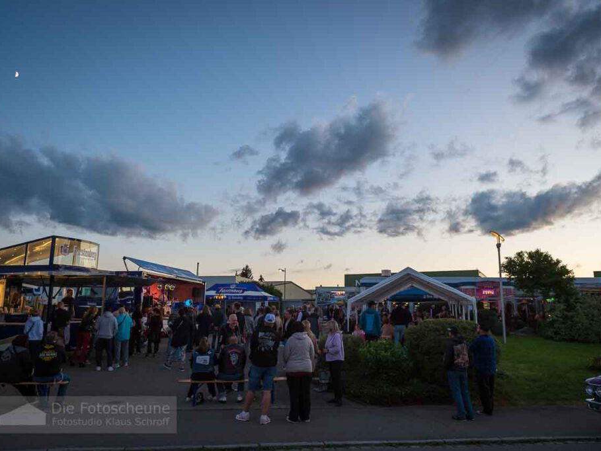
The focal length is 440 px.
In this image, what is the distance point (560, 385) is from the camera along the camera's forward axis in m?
10.4

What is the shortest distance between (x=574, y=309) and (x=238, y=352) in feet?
70.5

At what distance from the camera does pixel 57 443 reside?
635 cm

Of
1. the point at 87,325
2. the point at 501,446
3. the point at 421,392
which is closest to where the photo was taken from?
the point at 501,446

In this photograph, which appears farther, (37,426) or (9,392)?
(9,392)

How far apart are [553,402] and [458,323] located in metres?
2.58

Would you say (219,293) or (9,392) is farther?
(219,293)

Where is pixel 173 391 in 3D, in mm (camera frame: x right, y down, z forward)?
(-2782, 3641, 9828)

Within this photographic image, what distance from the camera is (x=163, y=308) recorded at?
2181cm

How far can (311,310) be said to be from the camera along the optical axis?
2351cm

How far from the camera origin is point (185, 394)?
9609 millimetres

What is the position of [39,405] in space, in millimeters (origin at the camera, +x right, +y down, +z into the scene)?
(-4686, 3240, 8102)

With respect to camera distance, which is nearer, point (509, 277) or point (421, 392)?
point (421, 392)

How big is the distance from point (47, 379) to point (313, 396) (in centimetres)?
518

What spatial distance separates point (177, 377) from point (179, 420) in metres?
4.14

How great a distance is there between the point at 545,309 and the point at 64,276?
24350mm

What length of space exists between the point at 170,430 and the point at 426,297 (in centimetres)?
1607

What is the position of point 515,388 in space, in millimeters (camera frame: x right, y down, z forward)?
(4960, 3766, 10135)

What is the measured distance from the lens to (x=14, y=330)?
525 inches

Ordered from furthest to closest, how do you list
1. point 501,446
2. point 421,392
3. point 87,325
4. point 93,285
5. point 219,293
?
point 219,293 > point 93,285 > point 87,325 > point 421,392 > point 501,446

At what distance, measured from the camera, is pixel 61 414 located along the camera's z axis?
780 cm

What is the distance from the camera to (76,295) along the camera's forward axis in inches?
863

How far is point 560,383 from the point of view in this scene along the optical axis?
34.7 ft
